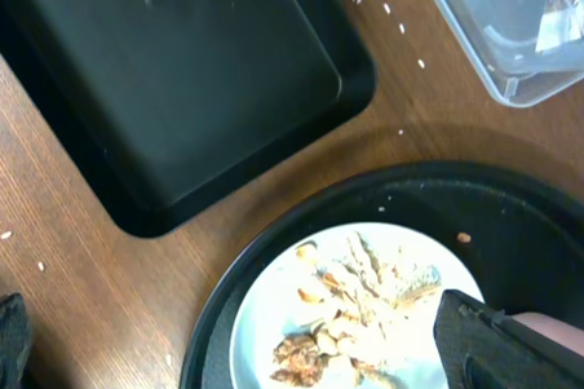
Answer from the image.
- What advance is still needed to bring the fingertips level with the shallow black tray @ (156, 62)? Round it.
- Around 9 in.
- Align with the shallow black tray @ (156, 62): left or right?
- Left.
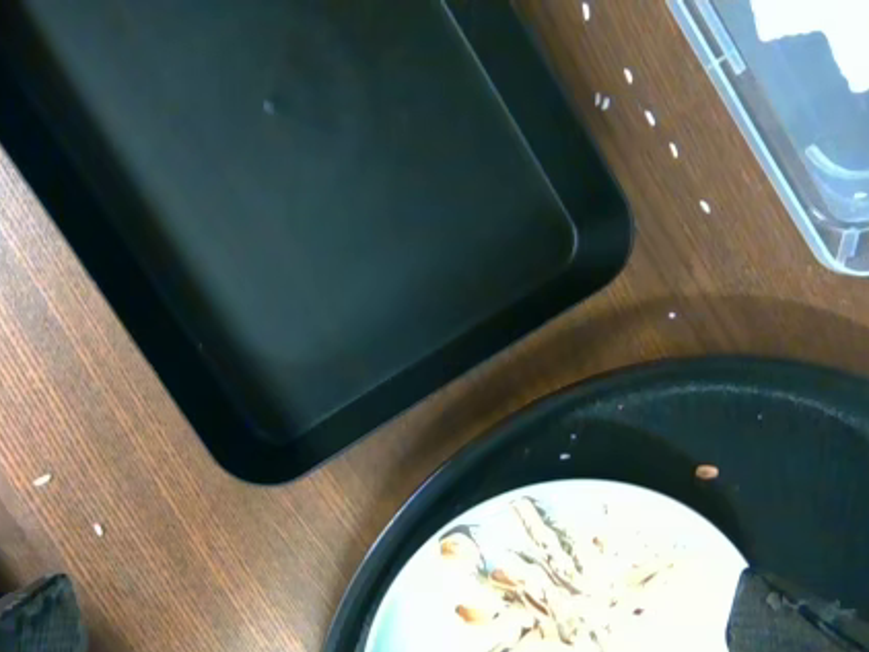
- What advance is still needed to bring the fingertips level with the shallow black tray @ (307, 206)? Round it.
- Around 9 in.
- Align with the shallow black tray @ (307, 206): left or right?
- Left.
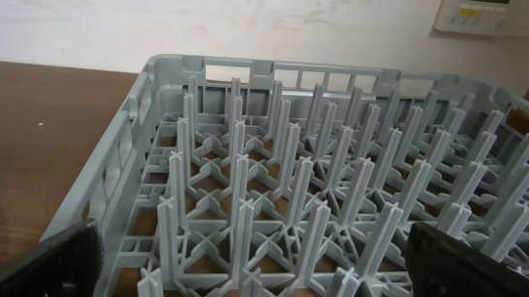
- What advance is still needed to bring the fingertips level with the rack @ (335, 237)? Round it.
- Around 6 in.
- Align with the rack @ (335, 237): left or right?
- Right.
